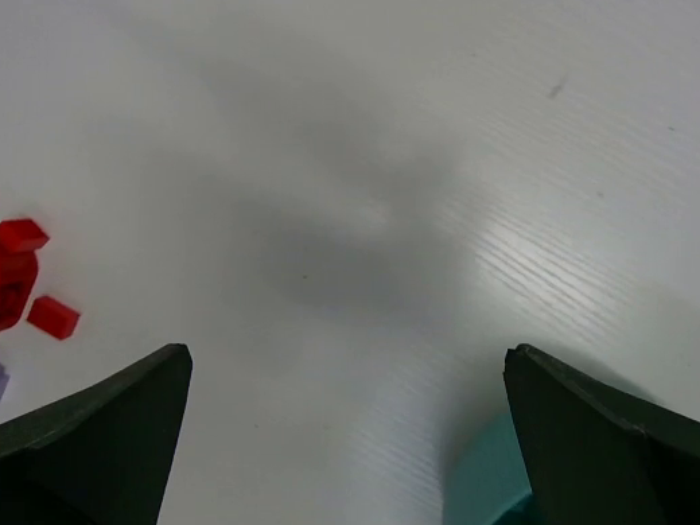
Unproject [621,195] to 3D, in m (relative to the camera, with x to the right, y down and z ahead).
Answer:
(0.139, -0.034, 0.269)

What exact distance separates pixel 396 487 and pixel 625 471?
241 mm

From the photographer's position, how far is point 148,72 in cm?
29.0

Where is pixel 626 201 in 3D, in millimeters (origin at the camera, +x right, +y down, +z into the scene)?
(142, -31, 269)

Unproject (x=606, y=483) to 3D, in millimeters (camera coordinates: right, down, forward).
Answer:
(45, 39, 90)

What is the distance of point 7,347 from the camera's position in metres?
0.321

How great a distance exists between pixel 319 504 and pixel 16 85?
0.973 feet

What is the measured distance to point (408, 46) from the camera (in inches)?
10.73

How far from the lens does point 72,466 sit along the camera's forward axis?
86mm

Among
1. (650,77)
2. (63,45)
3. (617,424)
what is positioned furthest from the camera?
(63,45)

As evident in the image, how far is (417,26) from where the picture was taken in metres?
0.271

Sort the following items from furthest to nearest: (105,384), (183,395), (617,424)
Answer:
1. (183,395)
2. (105,384)
3. (617,424)

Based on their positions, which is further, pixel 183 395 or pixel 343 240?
pixel 343 240

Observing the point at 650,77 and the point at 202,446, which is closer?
the point at 650,77

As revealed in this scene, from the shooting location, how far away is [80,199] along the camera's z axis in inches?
11.97

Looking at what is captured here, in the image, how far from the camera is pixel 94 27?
0.291 m

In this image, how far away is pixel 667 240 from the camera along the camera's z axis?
0.883ft

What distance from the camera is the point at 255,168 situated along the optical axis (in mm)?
290

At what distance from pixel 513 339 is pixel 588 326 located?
0.040 meters

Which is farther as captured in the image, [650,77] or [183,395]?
[650,77]

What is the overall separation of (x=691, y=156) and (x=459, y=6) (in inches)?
5.45

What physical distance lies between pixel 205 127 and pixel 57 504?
23.8cm

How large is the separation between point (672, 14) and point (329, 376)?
0.254m
